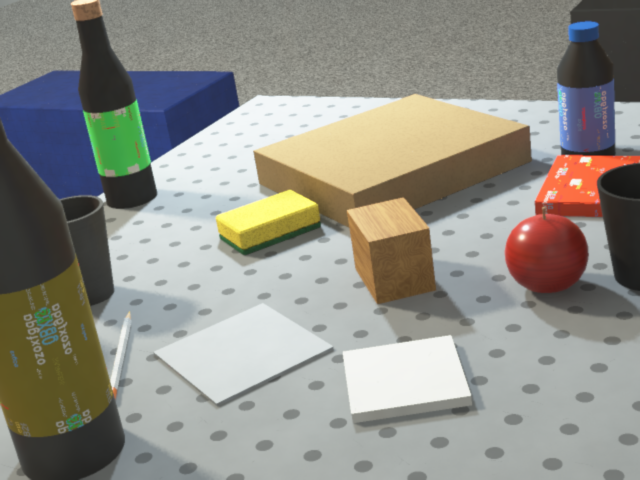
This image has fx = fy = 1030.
Which is nearer to the camera, would you say: the box at <394, 156> or the block at <392, 250>?
The block.
Which is nearer to the camera, would you say: the tile at <242, 353> or pixel <63, 157>?
The tile at <242, 353>.
Which is nearer to the camera, would you say: pixel <464, 163> or pixel <19, 80>?
Pixel <464, 163>.
Which is nearer to the camera, would you say: pixel <246, 181> or pixel <241, 338>?
Pixel <241, 338>.
